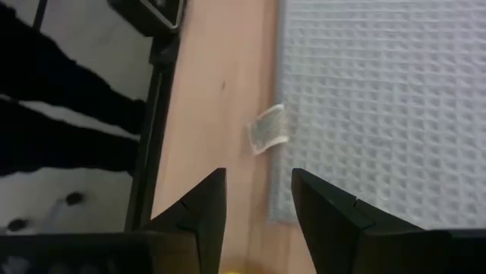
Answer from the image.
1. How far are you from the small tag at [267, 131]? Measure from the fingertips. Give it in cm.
5.5 centimetres
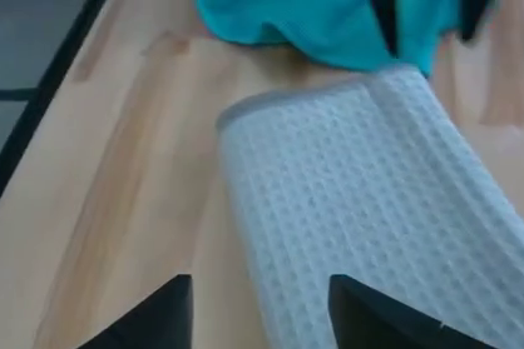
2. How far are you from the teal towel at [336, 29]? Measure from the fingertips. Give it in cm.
20.9 centimetres
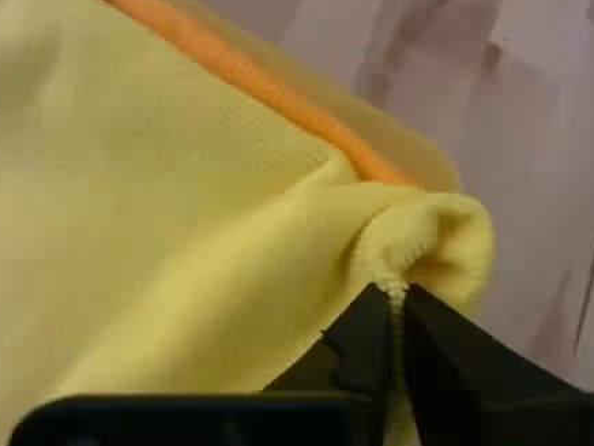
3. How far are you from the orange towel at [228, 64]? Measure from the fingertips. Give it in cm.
8.6 centimetres
